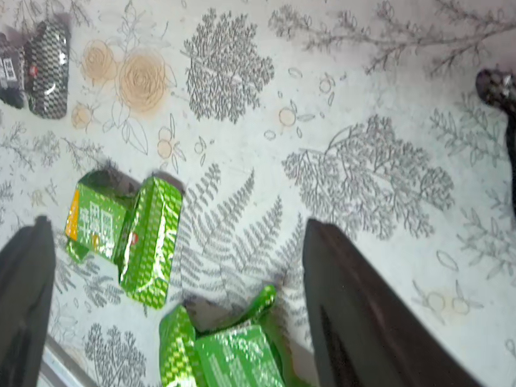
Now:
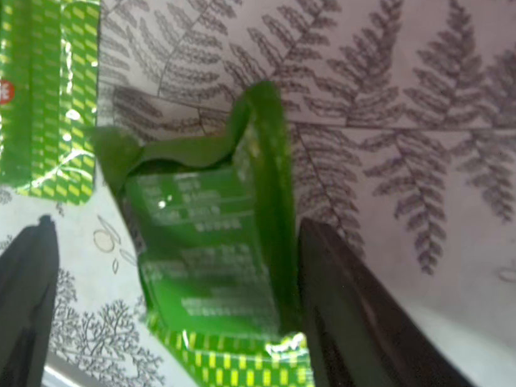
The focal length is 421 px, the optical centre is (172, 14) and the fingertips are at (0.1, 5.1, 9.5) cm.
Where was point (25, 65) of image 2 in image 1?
[144, 227]
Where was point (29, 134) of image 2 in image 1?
[139, 263]
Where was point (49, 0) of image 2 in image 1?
[159, 198]
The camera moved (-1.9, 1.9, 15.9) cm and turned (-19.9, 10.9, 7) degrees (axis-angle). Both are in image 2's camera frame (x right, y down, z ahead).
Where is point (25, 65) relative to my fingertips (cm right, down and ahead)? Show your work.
In image 1: (144, 227)
Lens distortion: small, but non-square pixels can throw off triangulation
Depth by eye ≈ 11.6 cm
Right of the camera = (x − centre x) × depth / focal length = (25 − 172) × 11.6 / 421 = -4.1 cm
Down from the camera = (y − centre y) × depth / focal length = (65 − 14) × 11.6 / 421 = 1.4 cm
Offset = (right, down, depth) − fingertips = (-4.1, 1.4, 11.6) − (0.1, 5.1, 9.5) = (-4.2, -3.7, 2.1) cm
Is that point where the fingertips would close? no
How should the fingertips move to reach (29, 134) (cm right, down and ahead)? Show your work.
In image 1: (139, 263)
Lens distortion: small, but non-square pixels can throw off triangulation
Depth by eye ≈ 12.1 cm
Right of the camera ≈ -4.1 cm
Down from the camera ≈ 3.2 cm
Offset = (right, down, depth) − fingertips = (-4.1, 3.2, 12.1) − (0.1, 5.1, 9.5) = (-4.2, -1.9, 2.6) cm
Is that point where the fingertips would close? no
